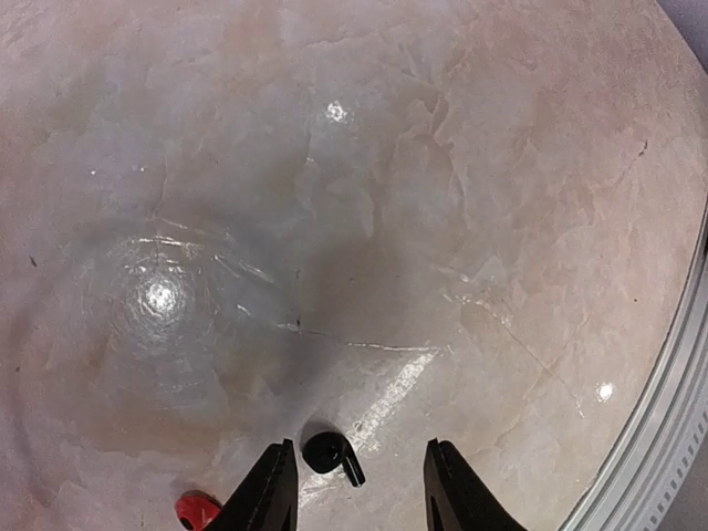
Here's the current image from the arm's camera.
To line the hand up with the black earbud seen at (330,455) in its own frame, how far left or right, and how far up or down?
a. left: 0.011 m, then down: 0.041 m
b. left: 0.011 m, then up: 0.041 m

a.

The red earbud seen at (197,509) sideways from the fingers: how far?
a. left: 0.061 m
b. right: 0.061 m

a.

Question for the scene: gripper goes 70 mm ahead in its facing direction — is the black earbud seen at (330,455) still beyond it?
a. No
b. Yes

a.

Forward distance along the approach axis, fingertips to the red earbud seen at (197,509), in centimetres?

0.5 cm

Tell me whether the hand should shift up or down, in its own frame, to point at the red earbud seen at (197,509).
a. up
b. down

b.

